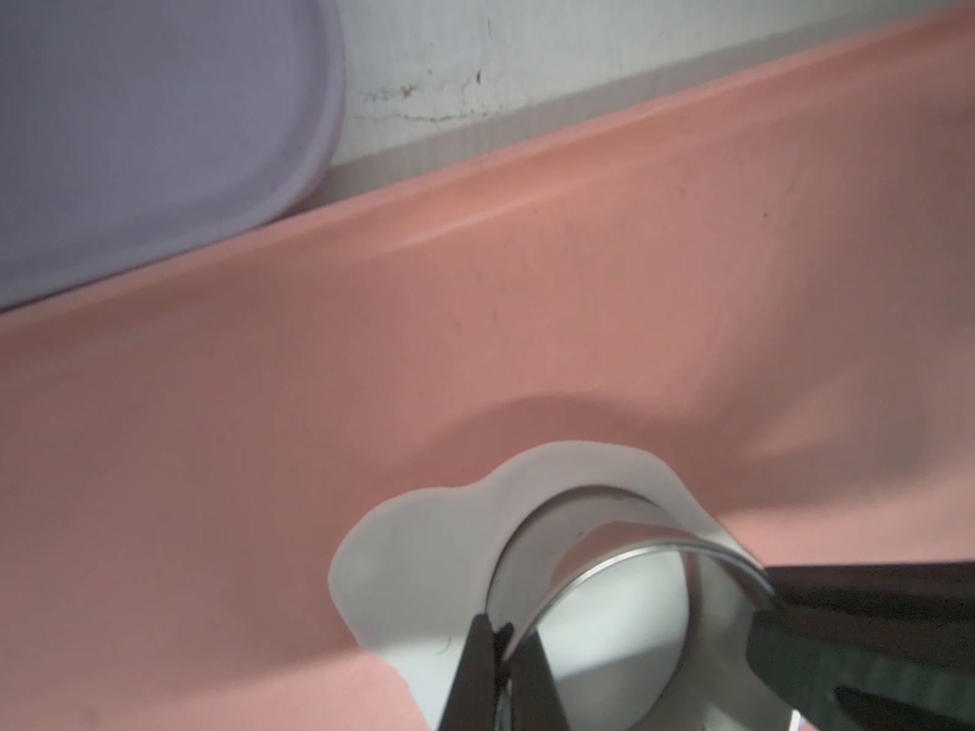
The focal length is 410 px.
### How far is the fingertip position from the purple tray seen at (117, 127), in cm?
Estimated at 13.2 cm.

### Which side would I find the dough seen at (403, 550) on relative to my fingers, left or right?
Left.

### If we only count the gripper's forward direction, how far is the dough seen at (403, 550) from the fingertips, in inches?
Looks like 0.8 in.

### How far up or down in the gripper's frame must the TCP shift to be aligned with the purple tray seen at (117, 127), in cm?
Move 9.5 cm up.

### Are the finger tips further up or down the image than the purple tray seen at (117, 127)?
In the image, the finger tips appear further down.

